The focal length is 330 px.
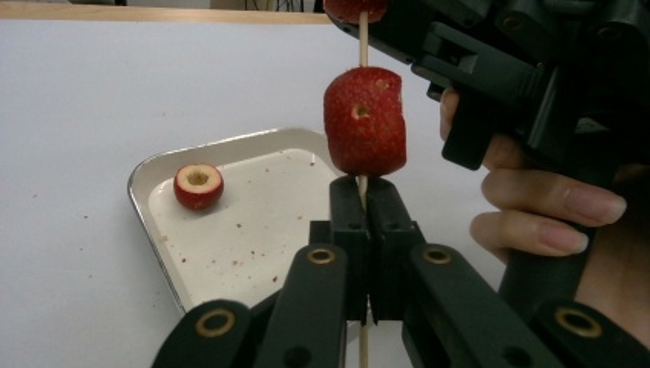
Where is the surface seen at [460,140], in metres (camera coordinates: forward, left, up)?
(0.145, -0.060, 0.019)

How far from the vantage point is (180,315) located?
0.164m

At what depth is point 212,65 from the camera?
34.6cm

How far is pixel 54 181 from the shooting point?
199mm

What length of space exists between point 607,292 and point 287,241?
15.8 centimetres

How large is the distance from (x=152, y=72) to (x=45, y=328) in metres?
0.236

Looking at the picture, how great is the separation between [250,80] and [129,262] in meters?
0.225

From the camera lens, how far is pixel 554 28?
0.087 metres

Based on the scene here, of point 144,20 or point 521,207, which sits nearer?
point 521,207

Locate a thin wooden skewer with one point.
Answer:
[362, 45]

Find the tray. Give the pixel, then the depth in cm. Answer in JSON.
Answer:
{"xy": [230, 144], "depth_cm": 23.9}

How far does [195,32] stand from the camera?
38.9cm

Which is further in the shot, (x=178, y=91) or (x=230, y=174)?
(x=178, y=91)

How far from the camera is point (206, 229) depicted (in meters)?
0.200

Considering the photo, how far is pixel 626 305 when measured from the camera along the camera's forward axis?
0.131 meters

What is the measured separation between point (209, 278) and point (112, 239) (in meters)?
0.059

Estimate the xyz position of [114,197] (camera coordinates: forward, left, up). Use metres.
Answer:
(0.203, 0.129, -0.008)

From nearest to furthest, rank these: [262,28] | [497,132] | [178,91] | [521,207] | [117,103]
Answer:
[521,207] < [497,132] < [117,103] < [178,91] < [262,28]

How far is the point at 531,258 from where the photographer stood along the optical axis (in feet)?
0.404
